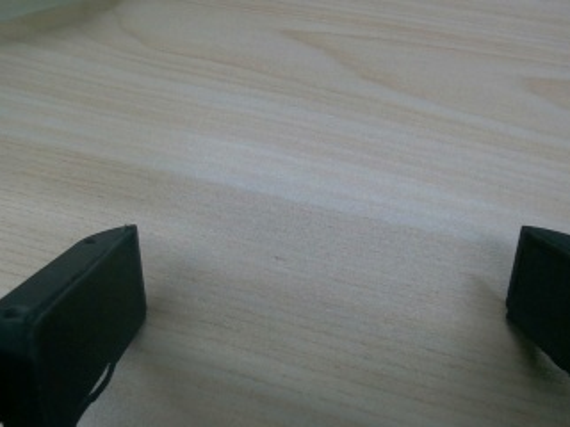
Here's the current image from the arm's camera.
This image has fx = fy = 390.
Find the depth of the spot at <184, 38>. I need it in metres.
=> Around 0.146 metres
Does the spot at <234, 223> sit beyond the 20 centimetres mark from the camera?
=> No
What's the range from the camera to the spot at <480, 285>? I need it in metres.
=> Around 0.100 metres
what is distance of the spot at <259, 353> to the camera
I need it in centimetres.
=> Around 9.4 centimetres
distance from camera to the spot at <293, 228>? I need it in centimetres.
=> Around 10.9 centimetres
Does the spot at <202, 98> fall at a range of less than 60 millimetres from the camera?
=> No
